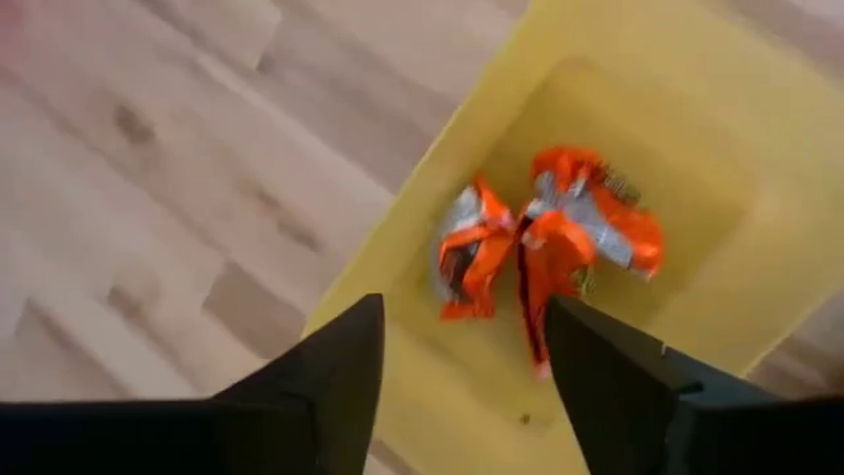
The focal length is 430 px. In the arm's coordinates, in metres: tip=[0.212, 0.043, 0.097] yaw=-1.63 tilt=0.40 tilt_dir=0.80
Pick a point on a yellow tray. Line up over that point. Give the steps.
Yellow tray: pixel (652, 81)
Going straight down, the gripper lands at: (513, 258)
Offset right in the image ≈ 0.057 m
Offset up in the image ≈ 0.081 m
Image right, in the arm's axes = (cos(yaw), sin(yaw)) = (cos(-1.63), sin(-1.63)) = (-0.059, -0.998)
Image up, in the arm's axes = (-sin(yaw), cos(yaw)) = (0.998, -0.059)
Move = offset right · image right + offset up · image up = 0.057 · (-0.059, -0.998) + 0.081 · (0.998, -0.059) = (0.077, -0.062) m
Goal = tip + move = (0.212, 0.043) + (0.077, -0.062) = (0.289, -0.019) m
Distance to move = √(0.077² + (-0.062)²) = 0.099 m
Lined up before moving (within 0.02 m)? 0.099 ≥ 0.02, so no
